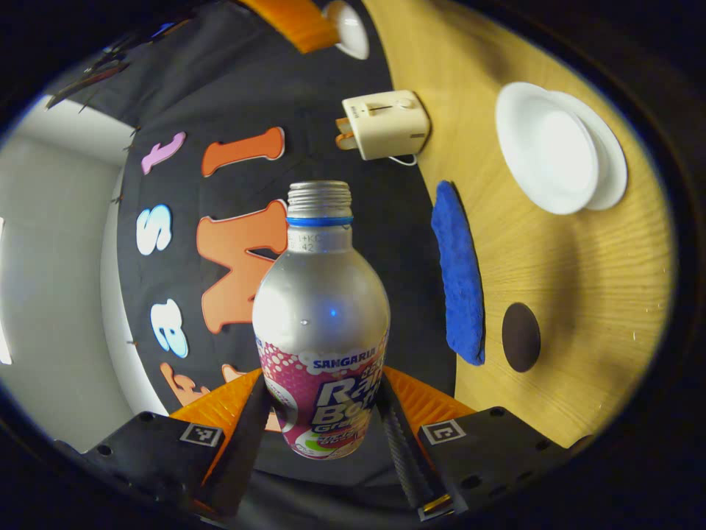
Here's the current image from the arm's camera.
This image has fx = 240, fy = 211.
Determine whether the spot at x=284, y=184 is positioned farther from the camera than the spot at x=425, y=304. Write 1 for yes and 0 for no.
1
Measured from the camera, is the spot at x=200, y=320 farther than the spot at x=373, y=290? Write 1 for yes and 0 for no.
1
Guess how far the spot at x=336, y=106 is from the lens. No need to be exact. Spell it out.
Fifty-one centimetres.
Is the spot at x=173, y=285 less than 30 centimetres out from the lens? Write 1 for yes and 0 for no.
0
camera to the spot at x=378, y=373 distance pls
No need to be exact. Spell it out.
Ten centimetres.
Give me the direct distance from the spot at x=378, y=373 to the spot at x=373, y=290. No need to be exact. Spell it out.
Five centimetres.
